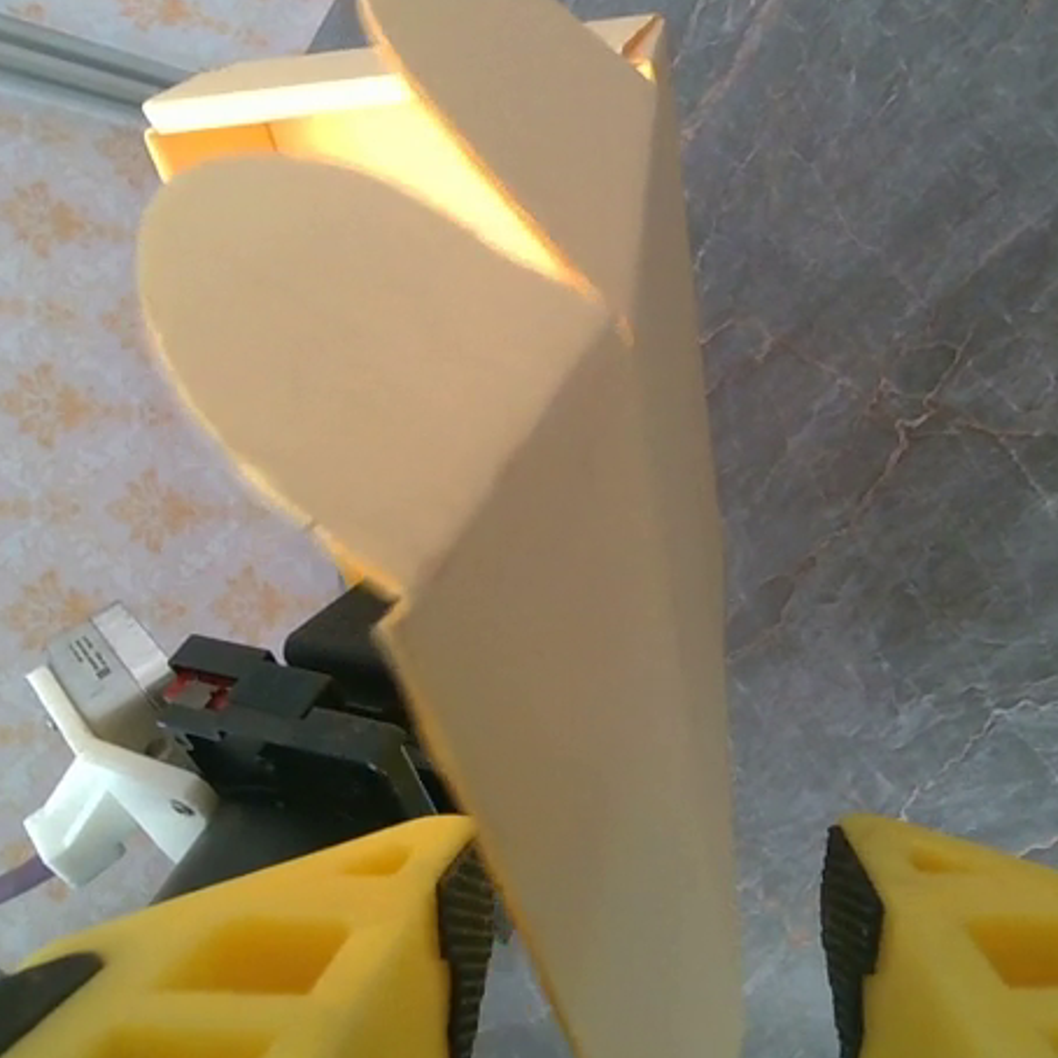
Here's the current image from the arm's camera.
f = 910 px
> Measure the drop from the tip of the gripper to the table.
186 millimeters
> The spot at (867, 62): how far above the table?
0 millimeters
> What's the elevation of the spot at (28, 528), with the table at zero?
167 millimeters
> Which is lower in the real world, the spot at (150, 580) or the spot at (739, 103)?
the spot at (739, 103)
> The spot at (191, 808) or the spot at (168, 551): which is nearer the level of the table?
the spot at (168, 551)
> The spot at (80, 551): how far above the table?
139 millimeters
